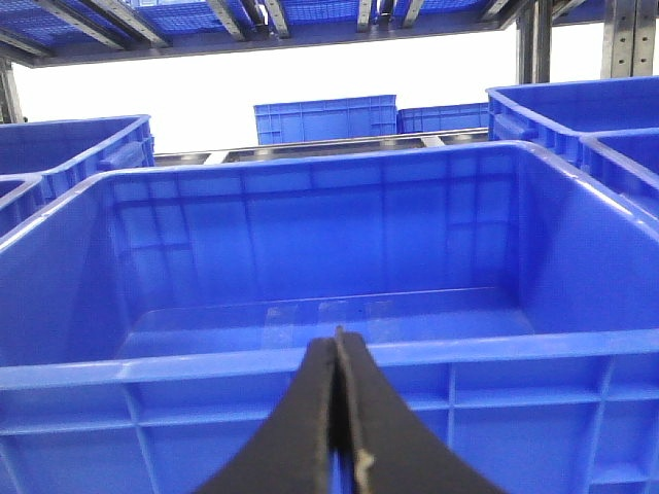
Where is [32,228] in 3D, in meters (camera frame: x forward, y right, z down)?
(0.383, -0.220, -0.005)

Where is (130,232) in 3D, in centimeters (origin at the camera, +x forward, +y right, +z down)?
(52.5, -20.2, -0.3)

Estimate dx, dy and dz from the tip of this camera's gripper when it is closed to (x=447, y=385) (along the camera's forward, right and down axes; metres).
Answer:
(0.101, 0.049, 0.032)

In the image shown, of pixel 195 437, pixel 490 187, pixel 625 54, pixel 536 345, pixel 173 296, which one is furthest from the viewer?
pixel 625 54

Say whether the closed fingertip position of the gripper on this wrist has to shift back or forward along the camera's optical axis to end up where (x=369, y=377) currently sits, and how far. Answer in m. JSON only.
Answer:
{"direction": "back", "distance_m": 0.025}

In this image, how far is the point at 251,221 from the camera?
0.520 metres

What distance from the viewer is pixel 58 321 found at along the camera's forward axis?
1.317ft

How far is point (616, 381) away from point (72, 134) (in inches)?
32.87

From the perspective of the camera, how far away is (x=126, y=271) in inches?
20.75

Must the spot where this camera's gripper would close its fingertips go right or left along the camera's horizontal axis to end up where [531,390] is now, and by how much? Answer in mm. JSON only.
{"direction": "right", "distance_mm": 85}

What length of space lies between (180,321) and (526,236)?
0.361 meters

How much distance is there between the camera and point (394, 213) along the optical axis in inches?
20.40

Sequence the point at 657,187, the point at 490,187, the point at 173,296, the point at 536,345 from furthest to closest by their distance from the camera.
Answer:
the point at 173,296
the point at 490,187
the point at 657,187
the point at 536,345

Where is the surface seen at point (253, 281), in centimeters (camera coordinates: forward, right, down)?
(54.7, -7.8, 5.0)

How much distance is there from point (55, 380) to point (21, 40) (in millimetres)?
2131

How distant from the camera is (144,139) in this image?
77.5cm

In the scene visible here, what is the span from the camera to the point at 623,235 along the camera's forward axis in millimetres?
322

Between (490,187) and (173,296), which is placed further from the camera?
(173,296)

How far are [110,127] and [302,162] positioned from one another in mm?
465

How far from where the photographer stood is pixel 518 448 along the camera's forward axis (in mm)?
233

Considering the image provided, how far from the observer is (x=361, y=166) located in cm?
49.9

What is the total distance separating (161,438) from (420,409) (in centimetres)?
11.7

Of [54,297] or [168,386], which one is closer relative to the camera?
[168,386]

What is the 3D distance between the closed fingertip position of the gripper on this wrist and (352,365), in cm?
2.2

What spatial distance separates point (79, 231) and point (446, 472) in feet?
1.478

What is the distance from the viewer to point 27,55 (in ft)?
6.696

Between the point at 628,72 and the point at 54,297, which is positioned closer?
the point at 54,297
